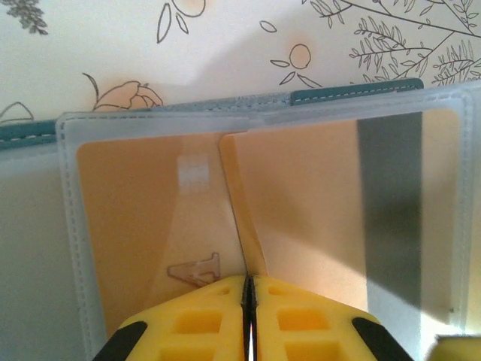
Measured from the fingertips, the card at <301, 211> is 3.1 cm away.
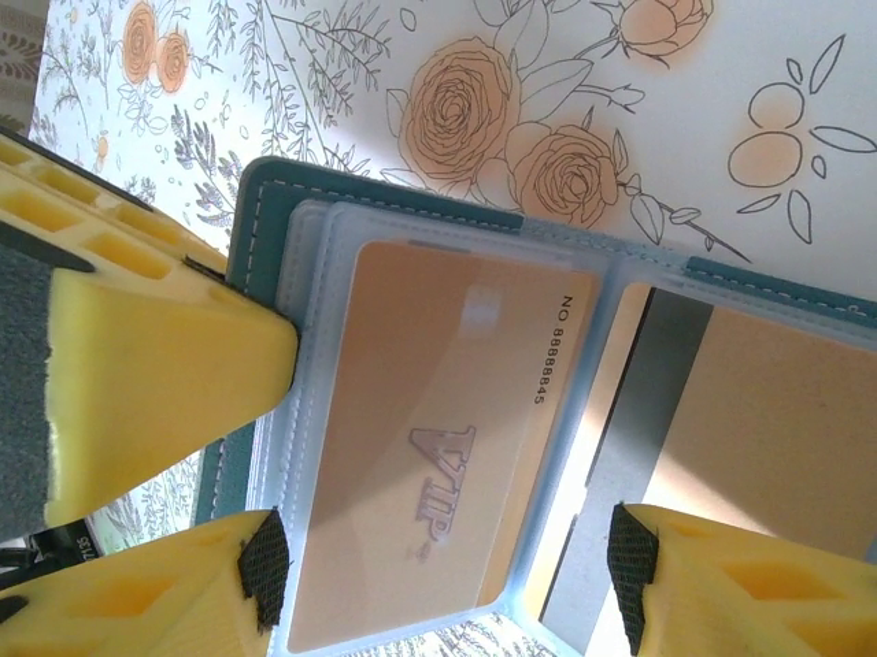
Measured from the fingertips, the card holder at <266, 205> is 6.3 cm away.
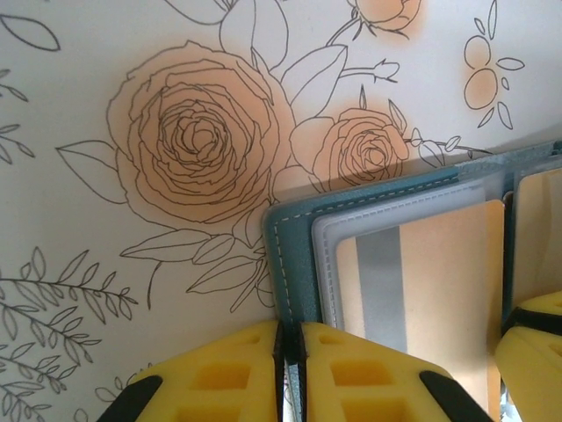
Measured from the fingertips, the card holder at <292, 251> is 2.6 cm away.
